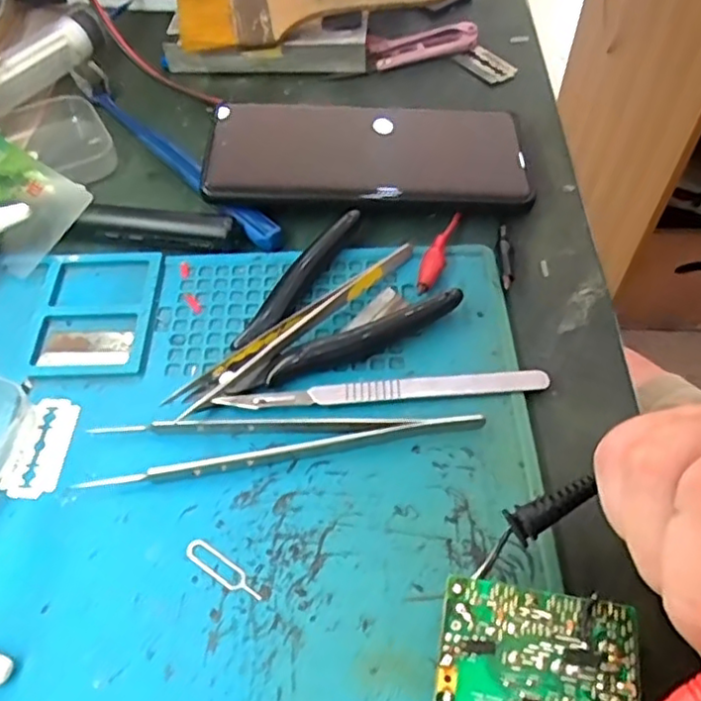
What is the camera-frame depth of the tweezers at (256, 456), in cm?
25.3
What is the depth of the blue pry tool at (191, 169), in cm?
35.0
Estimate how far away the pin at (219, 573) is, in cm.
22.9
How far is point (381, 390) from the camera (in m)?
0.264
